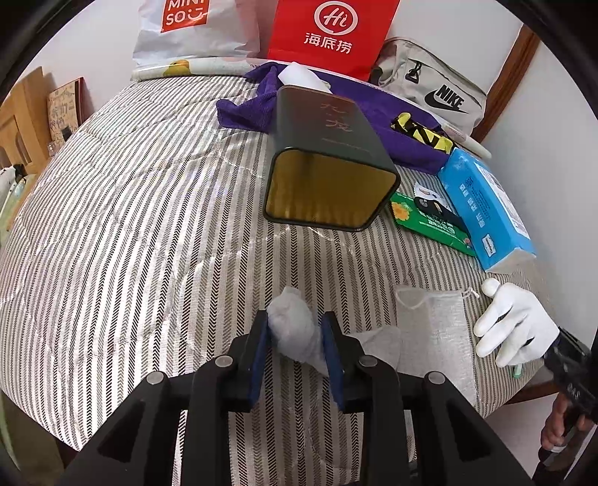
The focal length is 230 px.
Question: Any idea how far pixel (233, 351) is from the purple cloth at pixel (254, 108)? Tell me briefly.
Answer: They're about 0.208 metres apart.

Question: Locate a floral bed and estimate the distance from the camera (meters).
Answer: No floral bed in view, so I can't say.

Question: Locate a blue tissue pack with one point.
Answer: (486, 209)

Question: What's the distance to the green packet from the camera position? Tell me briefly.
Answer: 0.185 metres or so.

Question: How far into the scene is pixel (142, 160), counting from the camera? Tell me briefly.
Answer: That's 0.165 metres.

